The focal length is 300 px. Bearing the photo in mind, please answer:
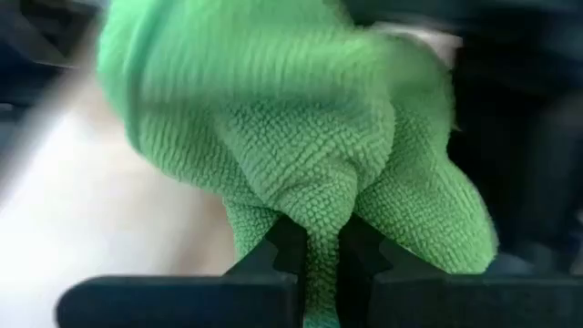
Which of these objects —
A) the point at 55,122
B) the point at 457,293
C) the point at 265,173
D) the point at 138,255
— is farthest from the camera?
the point at 55,122

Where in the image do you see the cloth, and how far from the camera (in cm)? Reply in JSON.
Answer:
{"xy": [301, 145], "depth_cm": 8.2}

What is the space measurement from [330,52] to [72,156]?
14.7cm

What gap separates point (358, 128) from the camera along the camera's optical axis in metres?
0.083

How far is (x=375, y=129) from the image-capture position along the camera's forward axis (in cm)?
8.4

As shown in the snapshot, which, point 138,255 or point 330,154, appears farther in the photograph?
point 138,255

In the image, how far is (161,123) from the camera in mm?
86

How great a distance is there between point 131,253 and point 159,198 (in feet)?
0.090

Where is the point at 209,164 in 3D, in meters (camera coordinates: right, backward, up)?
(-0.025, -0.090, 0.000)

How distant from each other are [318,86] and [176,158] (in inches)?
1.85

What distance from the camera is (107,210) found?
141 millimetres

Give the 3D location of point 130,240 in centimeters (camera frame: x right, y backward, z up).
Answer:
(-7.4, -13.5, -3.5)

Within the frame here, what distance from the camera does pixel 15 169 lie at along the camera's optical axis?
15.1cm

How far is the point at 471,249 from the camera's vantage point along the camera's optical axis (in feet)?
0.290

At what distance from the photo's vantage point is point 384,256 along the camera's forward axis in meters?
0.064

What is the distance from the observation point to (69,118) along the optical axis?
16.2 centimetres

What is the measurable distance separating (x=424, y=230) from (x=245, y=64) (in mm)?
72

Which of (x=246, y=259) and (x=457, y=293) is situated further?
(x=246, y=259)
